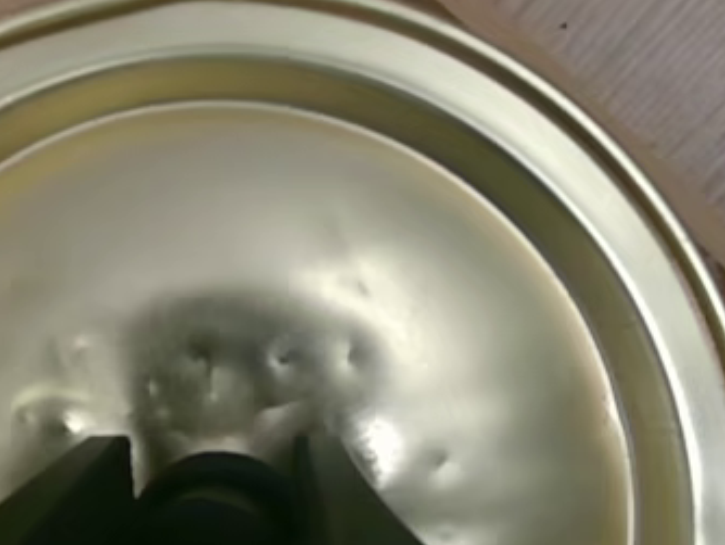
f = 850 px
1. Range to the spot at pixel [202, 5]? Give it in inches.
5.2 in
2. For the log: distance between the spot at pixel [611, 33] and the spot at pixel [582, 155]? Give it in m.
0.082 m
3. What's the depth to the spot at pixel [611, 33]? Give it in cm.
20.3 cm
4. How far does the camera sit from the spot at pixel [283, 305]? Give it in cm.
14.1 cm
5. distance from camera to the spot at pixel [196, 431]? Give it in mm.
141 mm
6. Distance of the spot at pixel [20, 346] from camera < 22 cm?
Yes
